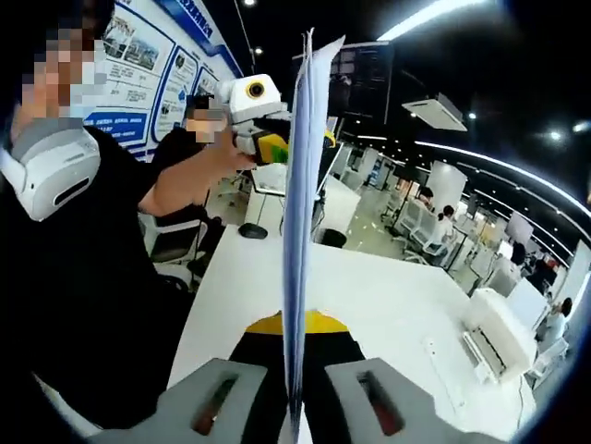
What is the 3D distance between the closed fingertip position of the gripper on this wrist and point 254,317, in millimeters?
283

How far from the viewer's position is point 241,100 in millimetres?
217

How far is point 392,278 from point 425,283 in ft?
0.693

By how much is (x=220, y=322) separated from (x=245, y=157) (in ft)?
0.996

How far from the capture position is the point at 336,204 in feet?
6.962

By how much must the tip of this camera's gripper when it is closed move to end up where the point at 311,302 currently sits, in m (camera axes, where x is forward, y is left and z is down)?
(0.320, -0.026, 0.135)

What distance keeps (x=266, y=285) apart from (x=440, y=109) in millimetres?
3363

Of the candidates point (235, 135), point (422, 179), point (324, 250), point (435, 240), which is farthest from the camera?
point (422, 179)

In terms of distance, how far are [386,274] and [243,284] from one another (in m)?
0.541

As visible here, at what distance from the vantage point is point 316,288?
0.506 meters

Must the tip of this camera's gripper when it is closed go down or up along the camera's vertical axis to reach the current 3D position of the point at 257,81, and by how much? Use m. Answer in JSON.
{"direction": "up", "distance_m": 0.252}

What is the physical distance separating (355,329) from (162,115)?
7.701ft

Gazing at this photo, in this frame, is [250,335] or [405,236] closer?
[250,335]

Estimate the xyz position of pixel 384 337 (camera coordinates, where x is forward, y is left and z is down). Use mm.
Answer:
(388, -219, 279)

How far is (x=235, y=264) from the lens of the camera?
494mm

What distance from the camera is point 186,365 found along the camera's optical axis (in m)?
0.210

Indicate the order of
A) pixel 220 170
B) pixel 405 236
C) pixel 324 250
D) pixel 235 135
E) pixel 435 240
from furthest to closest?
pixel 405 236 → pixel 435 240 → pixel 324 250 → pixel 220 170 → pixel 235 135

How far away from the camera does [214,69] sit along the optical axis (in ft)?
6.897

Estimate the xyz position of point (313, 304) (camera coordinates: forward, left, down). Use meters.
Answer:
(0.444, -0.041, 0.195)

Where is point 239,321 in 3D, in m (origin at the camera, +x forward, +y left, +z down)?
(0.337, 0.111, 0.189)

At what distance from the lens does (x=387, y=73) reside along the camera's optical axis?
0.481 meters

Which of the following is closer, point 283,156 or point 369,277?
point 283,156

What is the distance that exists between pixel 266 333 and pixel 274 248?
549 millimetres

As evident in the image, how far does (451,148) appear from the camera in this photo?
11.322ft

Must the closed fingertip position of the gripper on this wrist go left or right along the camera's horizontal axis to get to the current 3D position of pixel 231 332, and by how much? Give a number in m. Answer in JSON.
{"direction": "left", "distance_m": 0.132}

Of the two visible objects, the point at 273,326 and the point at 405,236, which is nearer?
the point at 273,326

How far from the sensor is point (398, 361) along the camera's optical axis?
32.0cm
